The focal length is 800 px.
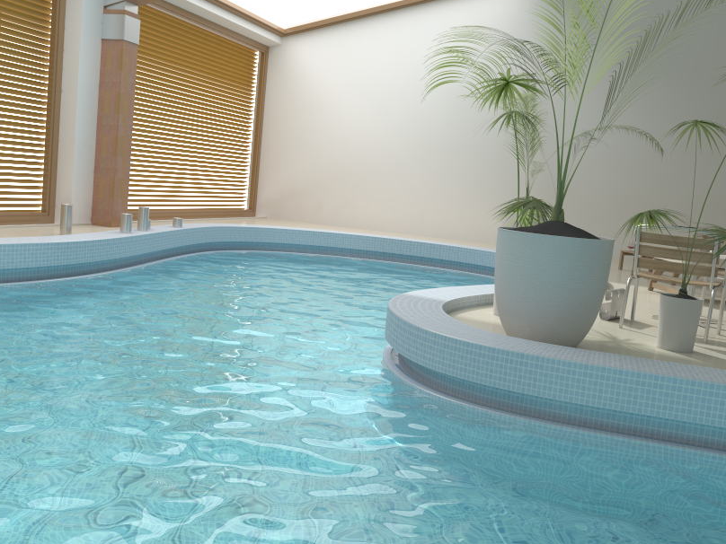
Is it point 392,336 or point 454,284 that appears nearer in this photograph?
point 392,336

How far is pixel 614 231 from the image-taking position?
40.8 feet

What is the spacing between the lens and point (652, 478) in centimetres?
331

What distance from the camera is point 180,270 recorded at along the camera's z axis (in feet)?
26.8

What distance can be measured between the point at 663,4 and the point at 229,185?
748 cm

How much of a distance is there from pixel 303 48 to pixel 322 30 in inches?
18.1

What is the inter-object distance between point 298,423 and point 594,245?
6.27ft

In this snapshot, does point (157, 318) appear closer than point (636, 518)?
No

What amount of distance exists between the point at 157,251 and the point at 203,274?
3.52ft

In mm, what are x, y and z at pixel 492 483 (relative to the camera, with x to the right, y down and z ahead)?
(497, 810, 3063)

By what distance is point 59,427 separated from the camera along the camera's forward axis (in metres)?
3.20

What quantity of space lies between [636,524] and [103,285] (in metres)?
5.13

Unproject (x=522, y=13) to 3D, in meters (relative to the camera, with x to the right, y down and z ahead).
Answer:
(2.52, -4.08, 12.59)

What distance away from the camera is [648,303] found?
7.05 m

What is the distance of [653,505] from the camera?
118 inches

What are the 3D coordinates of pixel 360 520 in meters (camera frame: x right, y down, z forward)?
(-0.01, 0.81, 2.61)

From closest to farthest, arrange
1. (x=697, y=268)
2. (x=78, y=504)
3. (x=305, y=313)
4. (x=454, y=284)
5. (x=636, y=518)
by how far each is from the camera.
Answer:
(x=78, y=504)
(x=636, y=518)
(x=697, y=268)
(x=305, y=313)
(x=454, y=284)

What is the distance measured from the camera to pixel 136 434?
3216 millimetres

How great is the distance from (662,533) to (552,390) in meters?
1.20

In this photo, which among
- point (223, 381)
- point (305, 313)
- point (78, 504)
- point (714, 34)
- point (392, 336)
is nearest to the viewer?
point (78, 504)

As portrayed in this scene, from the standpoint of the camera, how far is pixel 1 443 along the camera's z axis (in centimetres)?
297

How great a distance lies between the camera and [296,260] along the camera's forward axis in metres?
10.1

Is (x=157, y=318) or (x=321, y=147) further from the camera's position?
(x=321, y=147)
